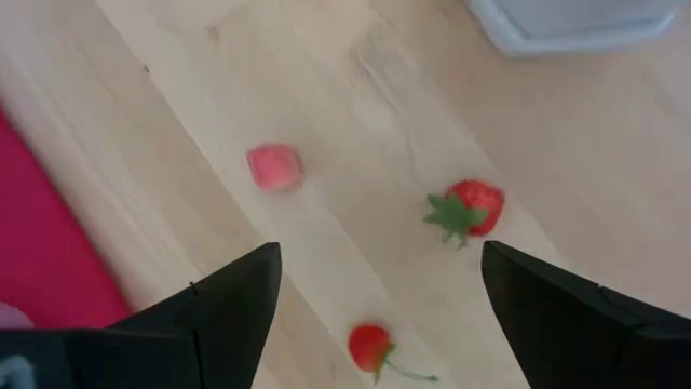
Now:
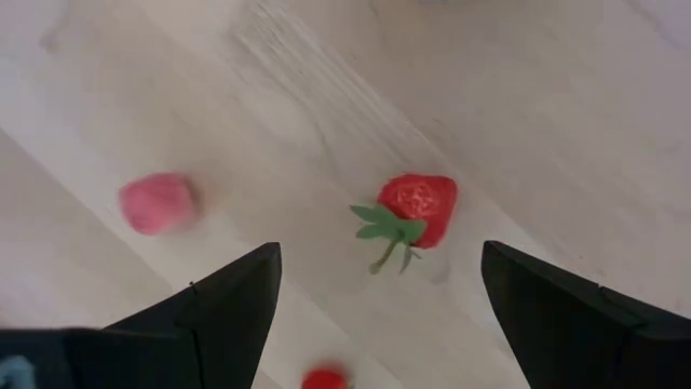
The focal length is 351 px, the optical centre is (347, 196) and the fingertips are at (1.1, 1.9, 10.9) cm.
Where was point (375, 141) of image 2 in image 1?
[448, 151]
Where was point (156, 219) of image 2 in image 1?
[276, 177]
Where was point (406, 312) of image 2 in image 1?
[445, 288]
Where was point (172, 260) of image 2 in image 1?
[268, 216]
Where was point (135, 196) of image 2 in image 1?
[265, 156]
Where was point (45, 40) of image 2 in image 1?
[210, 28]
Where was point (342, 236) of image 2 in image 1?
[407, 218]
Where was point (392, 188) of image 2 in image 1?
[457, 188]
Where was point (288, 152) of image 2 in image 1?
[378, 148]
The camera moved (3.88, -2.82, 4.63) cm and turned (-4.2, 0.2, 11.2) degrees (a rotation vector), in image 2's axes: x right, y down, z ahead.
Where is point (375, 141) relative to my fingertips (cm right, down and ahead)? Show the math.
Same point in image 1: (448, 151)
Lens distortion: small
Corrected for the turn = (448, 151) rotated by (4.2, -0.2, -11.2) degrees = (435, 106)
Parallax in x = 435 - 375 = 60 px
Pixels from centre = 435 - 347 = 88 px
Depth = (focal length · move right - pixels from centre · move ahead) / parallax = (351 · 3.88 - 88 · 4.63) / 60 = (1361.88 - 407.44) / 60 = 954.44 / 60 = 15.9 cm
Right of the camera = (x - centre x) · depth / focal length = (375 - 347) · 15.9 / 351 = 1.3 cm
Down from the camera = (y - centre y) · depth / focal length = (141 - 196) · 15.9 / 351 = -2.5 cm
Offset = (right, down, depth) - fingertips = (1.3, -2.5, 15.9) - (1.1, 1.9, 10.9) = (0.2, -4.4, 5.0) cm
Would the fingertips close on that exact spot? no
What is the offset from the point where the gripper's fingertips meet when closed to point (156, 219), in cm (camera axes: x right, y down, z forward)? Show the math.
Same point in image 1: (276, 177)
Lens distortion: small
Corrected for the turn = (276, 177) rotated by (4.2, -0.2, -11.2) degrees = (269, 166)
Parallax in x = 269 - 156 = 113 px
Pixels from centre = 269 - 347 = -78 px
Depth = (focal length · move right - pixels from centre · move ahead) / parallax = (351 · 3.88 - (-78) · 4.63) / 113 = (1361.88 - (-361.14)) / 113 = 1723.02 / 113 = 15.2 cm
Right of the camera = (x - centre x) · depth / focal length = (156 - 347) · 15.2 / 351 = -8.3 cm
Down from the camera = (y - centre y) · depth / focal length = (219 - 196) · 15.2 / 351 = 1.0 cm
Offset = (right, down, depth) - fingertips = (-8.3, 1.0, 15.2) - (1.1, 1.9, 10.9) = (-9.4, -0.9, 4.3) cm
Would the fingertips close on that exact spot? no
